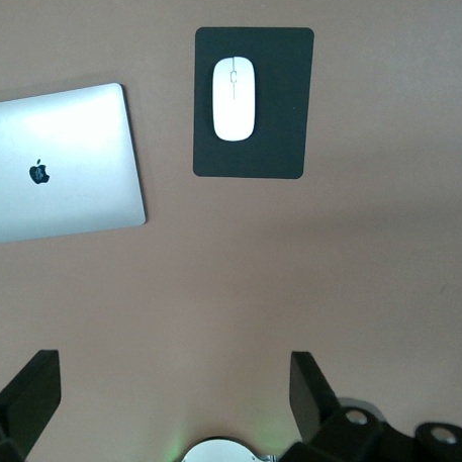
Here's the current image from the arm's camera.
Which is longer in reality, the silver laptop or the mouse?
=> silver laptop
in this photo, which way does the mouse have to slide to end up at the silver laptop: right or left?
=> left
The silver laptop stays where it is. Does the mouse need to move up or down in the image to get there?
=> down
